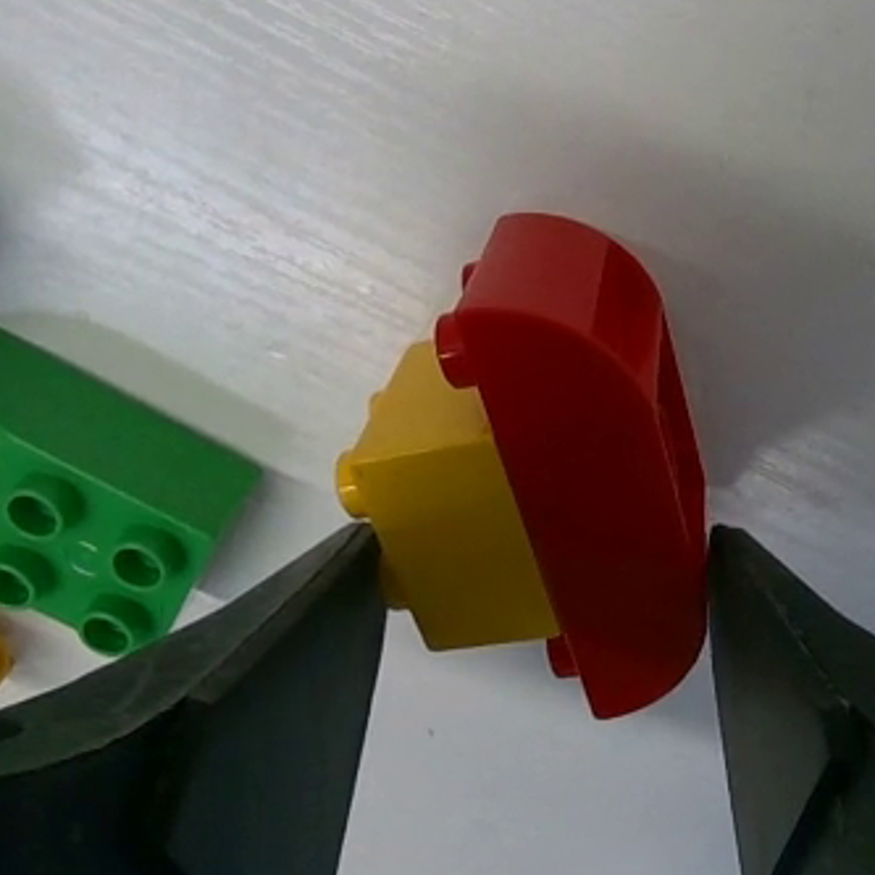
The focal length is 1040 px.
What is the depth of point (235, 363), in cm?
15.5
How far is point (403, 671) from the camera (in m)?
0.185
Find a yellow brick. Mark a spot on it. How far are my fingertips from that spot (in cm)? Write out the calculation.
Where the fingertips would meet: at (542, 548), depth ≈ 14.9 cm
Yellow brick: at (421, 474), depth ≈ 12.6 cm
Forward = object depth - fingertip depth = 12.6 - 14.9 = -2.3 cm
Right of the fingertips ≈ -1.4 cm
Down from the fingertips ≈ -1.2 cm
Distance = √(forward² + right² + down²) = √((-2.3)² + (-1.4)² + (-1.2)²) = 2.9 cm
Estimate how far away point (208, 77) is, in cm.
13.3
